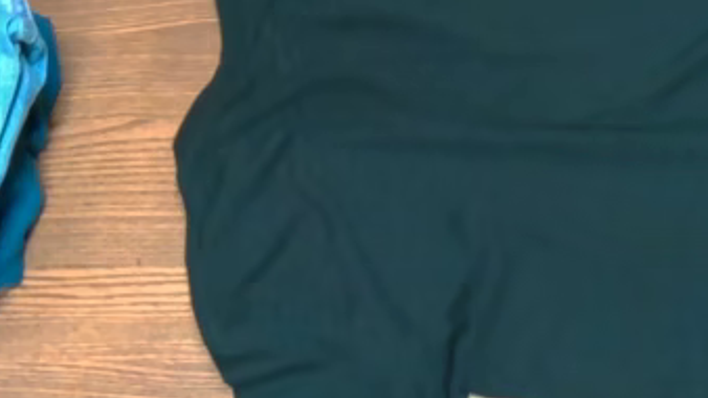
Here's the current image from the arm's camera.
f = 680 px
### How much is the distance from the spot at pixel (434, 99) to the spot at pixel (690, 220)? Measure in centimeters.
21.3

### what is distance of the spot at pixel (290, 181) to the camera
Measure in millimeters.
527

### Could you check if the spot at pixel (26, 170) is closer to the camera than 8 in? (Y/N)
N.

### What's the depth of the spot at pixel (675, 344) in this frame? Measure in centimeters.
46.5

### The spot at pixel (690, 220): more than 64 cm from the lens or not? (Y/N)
N.

